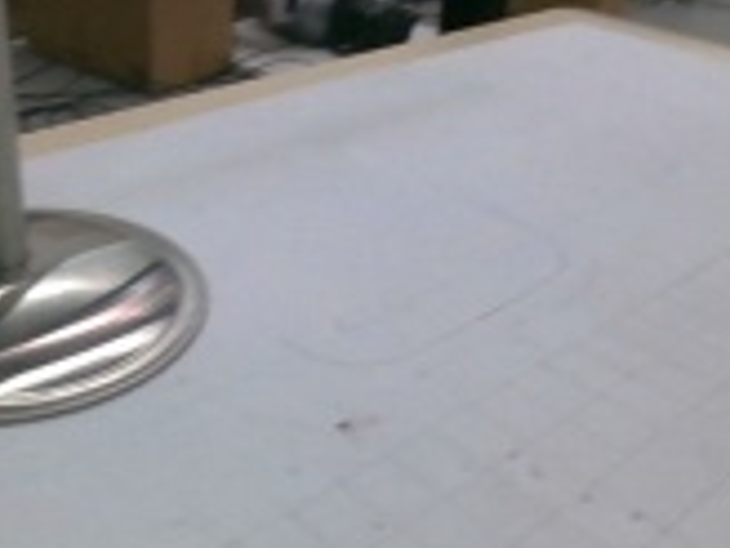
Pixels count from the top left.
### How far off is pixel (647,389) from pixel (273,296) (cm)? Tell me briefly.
Roughly 14 cm.

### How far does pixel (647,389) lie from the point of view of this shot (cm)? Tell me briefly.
34 cm.

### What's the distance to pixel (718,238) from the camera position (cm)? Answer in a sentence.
I'd say 45 cm.

